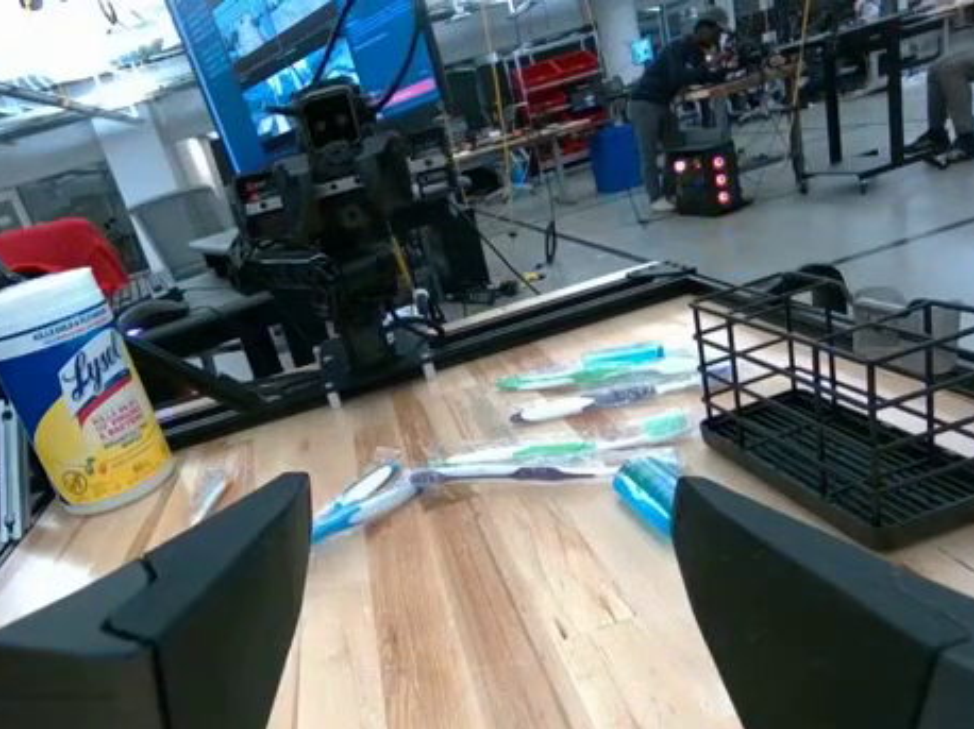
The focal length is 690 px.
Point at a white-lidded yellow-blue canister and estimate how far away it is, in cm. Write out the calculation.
Location: (52, 341)
Opposite edges: (26, 281), (120, 502)
Span in the image = √((120 - 26)² + (502 - 281)²) = 240 px
True span ≈ 21.4 cm
Depth = focal length × true span / span in the image = 690 × 21.4 / 240 = 61.5 cm
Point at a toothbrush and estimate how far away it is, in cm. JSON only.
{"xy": [666, 426], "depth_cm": 50.4}
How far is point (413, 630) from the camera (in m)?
0.37
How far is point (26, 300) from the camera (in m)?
0.59
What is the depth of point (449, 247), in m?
4.27
